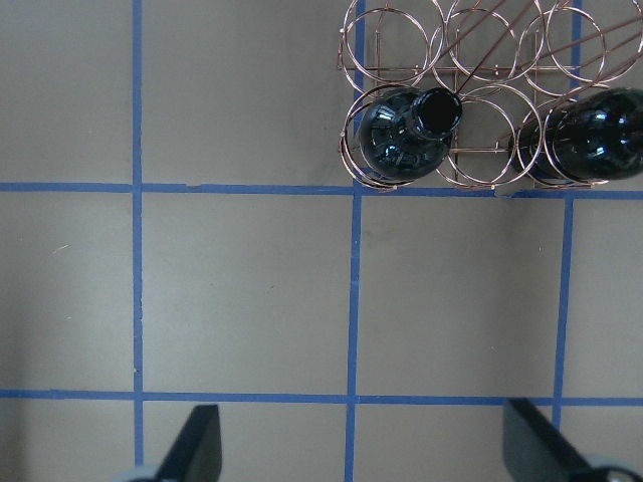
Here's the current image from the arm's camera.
1. Along the line the hand is pointing, how far ahead of the fingertips does the bottle at (407, 126) lie, in mm?
142 millimetres
2. Tell me the sideways offset of the bottle at (407, 126) relative to the end effector. (in mm)
40 millimetres right
3. Based on the wrist camera, what up or down move of the end effector aligns it with the bottle at (407, 126), in mm?
118 millimetres up
